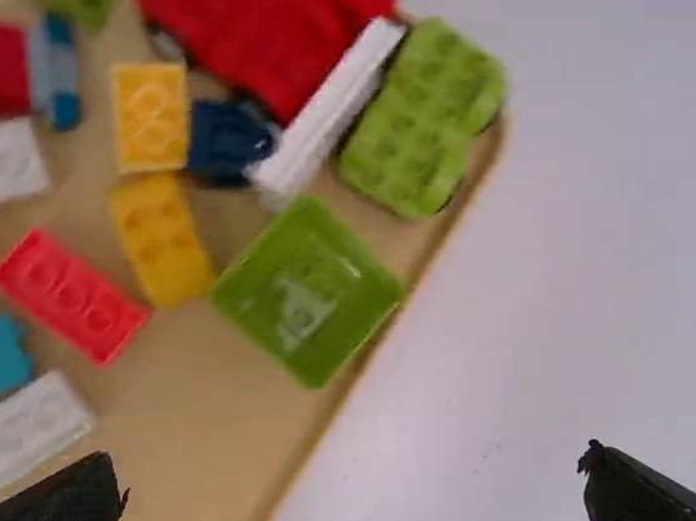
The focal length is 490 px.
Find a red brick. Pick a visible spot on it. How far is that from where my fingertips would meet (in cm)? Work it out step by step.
Where the fingertips would meet: pixel (353, 477), depth ≈ 9.5 cm
Red brick: pixel (69, 293), depth ≈ 22.3 cm
Ahead = object depth − fingertip depth = 22.3 − 9.5 = 12.8 cm
Right of the fingertips ≈ -13.1 cm
Down from the fingertips ≈ -3.8 cm
Straight-line distance = √(ahead² + right² + down²) = √(12.8² + (-13.1)² + (-3.8)²) = 18.7 cm
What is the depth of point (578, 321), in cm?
28.6
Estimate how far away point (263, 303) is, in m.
0.21
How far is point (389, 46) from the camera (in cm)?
22.1
